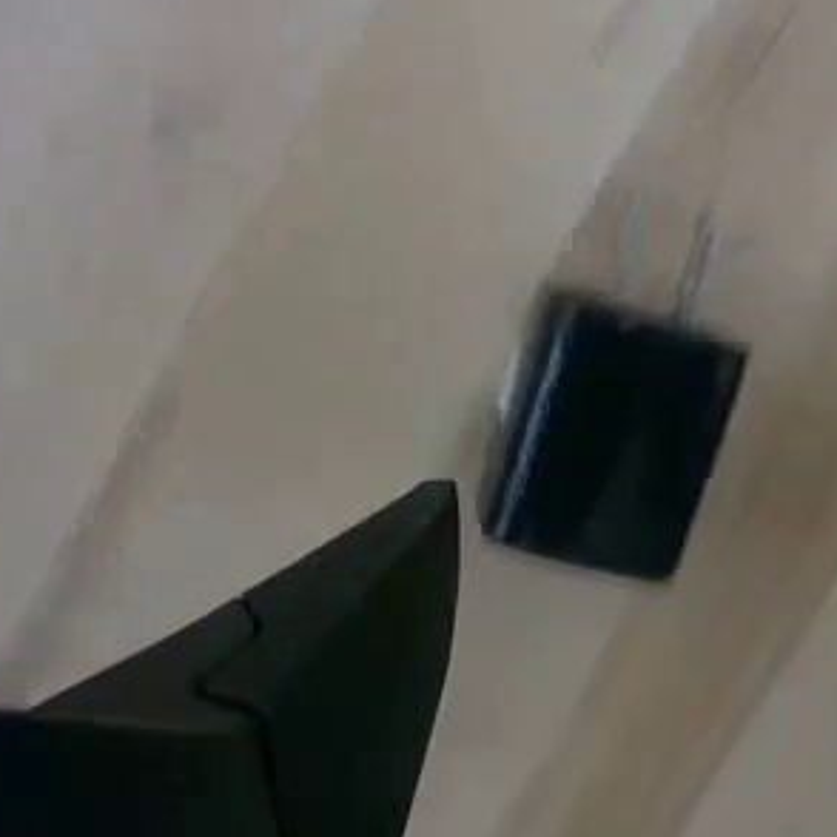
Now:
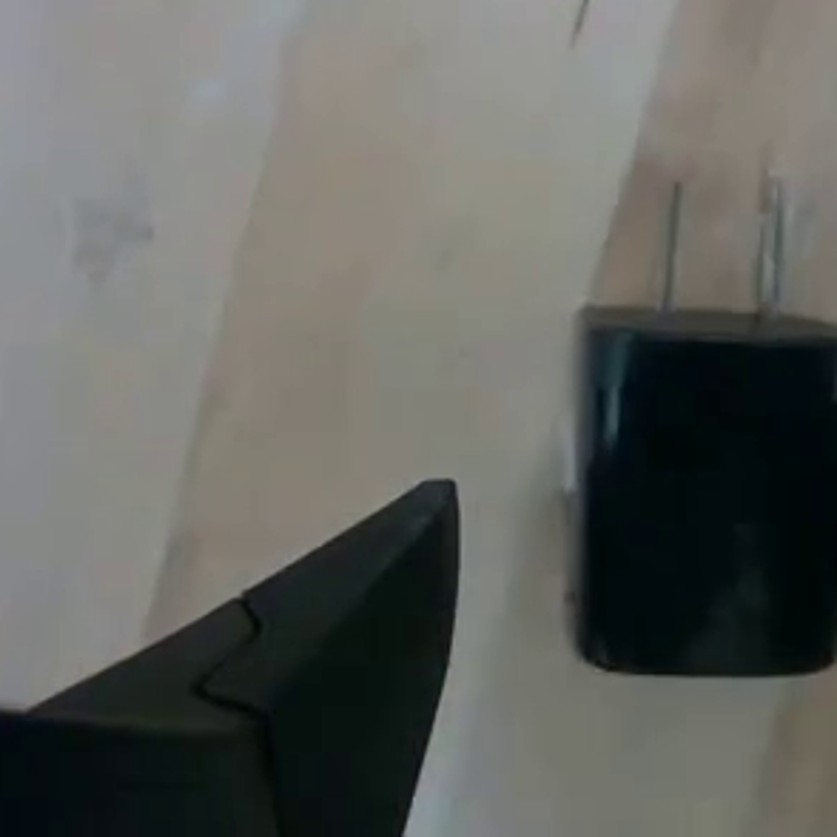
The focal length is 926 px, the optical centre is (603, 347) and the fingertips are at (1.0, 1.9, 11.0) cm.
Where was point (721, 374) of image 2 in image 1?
[640, 348]
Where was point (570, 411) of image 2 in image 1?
[517, 354]
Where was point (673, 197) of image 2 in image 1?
[633, 207]
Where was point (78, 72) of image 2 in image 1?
out of view
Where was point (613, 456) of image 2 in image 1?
[546, 392]
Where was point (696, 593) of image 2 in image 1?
[583, 502]
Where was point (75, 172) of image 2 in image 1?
[168, 70]
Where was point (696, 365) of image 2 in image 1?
[623, 337]
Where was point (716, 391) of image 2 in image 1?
[633, 360]
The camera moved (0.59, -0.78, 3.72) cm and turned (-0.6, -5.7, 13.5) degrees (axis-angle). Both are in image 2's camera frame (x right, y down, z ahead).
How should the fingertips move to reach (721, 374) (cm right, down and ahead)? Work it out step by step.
Same point in image 1: (640, 348)
Lens distortion: small
With the camera's turn undone = (640, 348) rotated by (0.6, 5.7, -13.5) degrees = (730, 319)
Parallax in y = 319 - 374 = -55 px
Pixels from centre = 319 - 347 = -28 px
Depth = (focal length × move down - pixels from centre × move ahead) / parallax = (926 × (-0.78) - (-28) × 3.72) / (-55) = (-722.28 - (-104.16)) / (-55) = -618.12 / (-55) = 11.2 cm
Right of the camera = (x - centre x) × depth / focal length = (721 - 603) × 11.2 / 926 = 1.4 cm
Down from the camera = (y - centre y) × depth / focal length = (374 - 347) × 11.2 / 926 = 0.3 cm
Offset = (right, down, depth) - fingertips = (1.4, 0.3, 11.2) - (1.0, 1.9, 11.0) = (0.4, -1.6, 0.2) cm
Is that point where the fingertips would close? maybe
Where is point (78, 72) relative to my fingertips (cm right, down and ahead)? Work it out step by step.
Same point in image 1: out of view, so can't triangulate
Estimated depth ≈ 12.9 cm
Right of the camera = (x - centre x) × depth / focal length = (78 - 603) × 12.9 / 926 = -7.3 cm
Down from the camera = (y - centre y) × depth / focal length = (72 - 347) × 12.9 / 926 = -3.8 cm
Offset = (right, down, depth) - fingertips = (-7.3, -3.8, 12.9) - (1.0, 1.9, 11.0) = (-8.3, -5.7, 1.9) cm
Is that point where the fingertips would close? no
